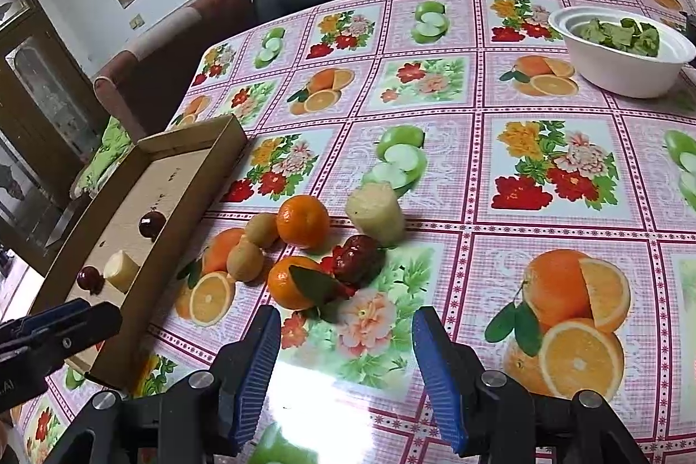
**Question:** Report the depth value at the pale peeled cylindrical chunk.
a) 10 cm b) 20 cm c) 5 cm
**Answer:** b

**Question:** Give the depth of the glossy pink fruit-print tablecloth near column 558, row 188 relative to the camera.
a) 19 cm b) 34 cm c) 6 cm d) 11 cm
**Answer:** a

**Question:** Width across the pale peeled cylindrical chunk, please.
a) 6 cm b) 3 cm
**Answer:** b

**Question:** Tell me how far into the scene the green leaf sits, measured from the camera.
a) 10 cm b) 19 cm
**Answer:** b

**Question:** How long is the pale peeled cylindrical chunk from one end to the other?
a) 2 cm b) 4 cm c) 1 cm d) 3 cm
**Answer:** b

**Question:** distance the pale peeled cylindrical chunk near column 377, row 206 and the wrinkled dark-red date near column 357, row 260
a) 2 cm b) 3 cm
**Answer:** b

